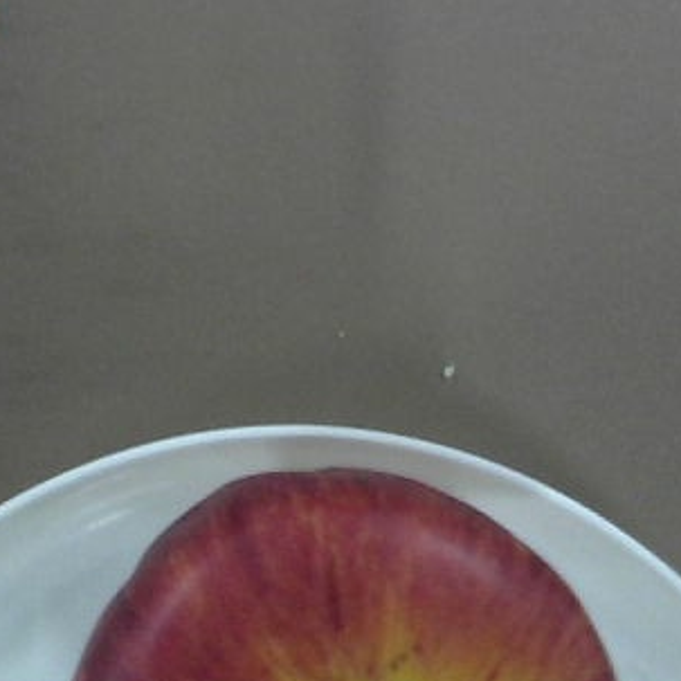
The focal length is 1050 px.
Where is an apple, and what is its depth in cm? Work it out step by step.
Position in the image: (318, 610)
Opposite edges: (106, 609), (580, 609)
Size in pixels = 580 - 106 = 474 px
True size ≈ 6.8 cm
Distance = focal length × true size / size in pixels = 1050 × 6.8 / 474 = 15.1 cm
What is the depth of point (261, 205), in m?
0.191
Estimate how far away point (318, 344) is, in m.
0.189
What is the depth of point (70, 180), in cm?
19.1
